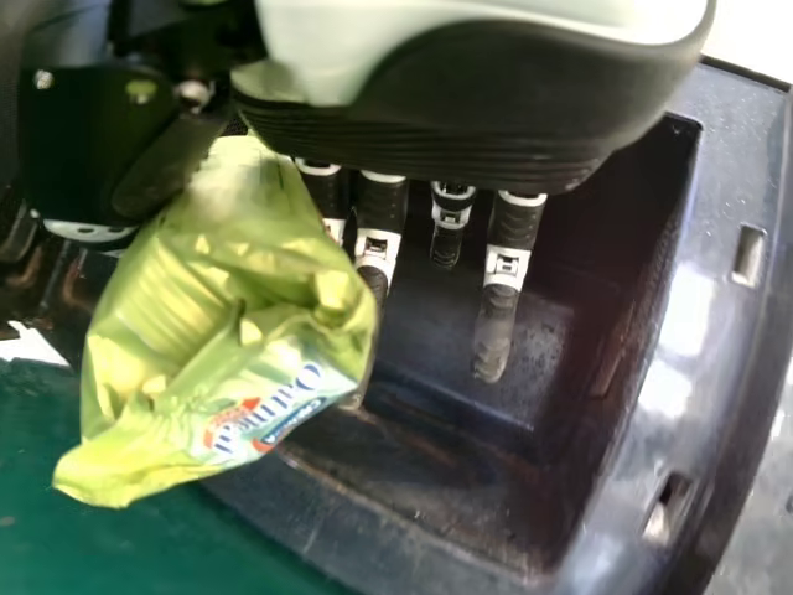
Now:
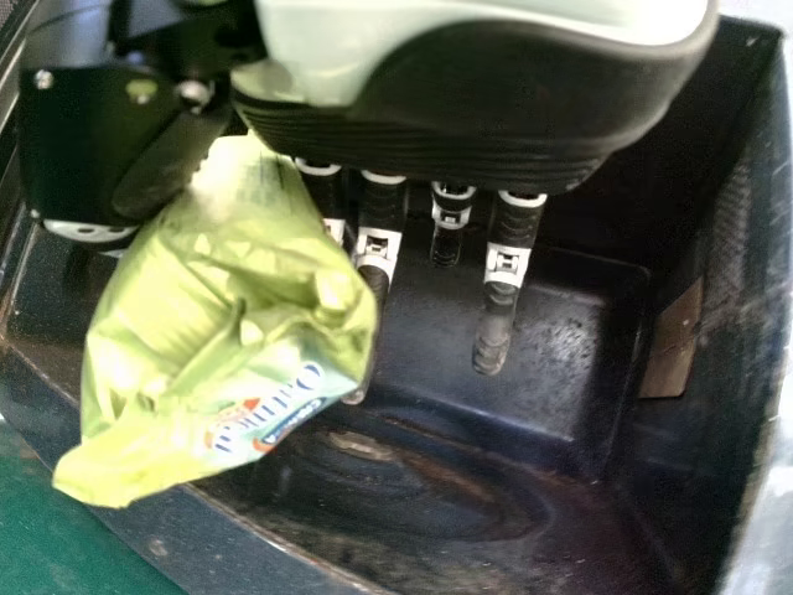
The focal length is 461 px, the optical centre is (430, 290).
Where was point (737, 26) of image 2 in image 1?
[667, 116]
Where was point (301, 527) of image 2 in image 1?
[302, 452]
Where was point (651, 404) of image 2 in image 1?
[593, 402]
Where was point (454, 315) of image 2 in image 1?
[444, 309]
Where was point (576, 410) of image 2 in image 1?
[540, 404]
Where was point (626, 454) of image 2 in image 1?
[572, 443]
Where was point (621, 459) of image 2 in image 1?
[569, 447]
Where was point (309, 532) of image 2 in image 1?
[307, 456]
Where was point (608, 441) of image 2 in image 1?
[564, 433]
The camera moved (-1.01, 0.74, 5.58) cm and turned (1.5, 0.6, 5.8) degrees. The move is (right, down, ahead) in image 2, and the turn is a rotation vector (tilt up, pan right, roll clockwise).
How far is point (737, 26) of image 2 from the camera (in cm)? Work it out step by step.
In image 1: (667, 116)
Lens distortion: too large to triangulate
Depth ~ 11.0 cm
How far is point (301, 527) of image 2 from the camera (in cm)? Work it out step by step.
In image 1: (302, 452)
Lens distortion: too large to triangulate
Depth ~ 12.3 cm
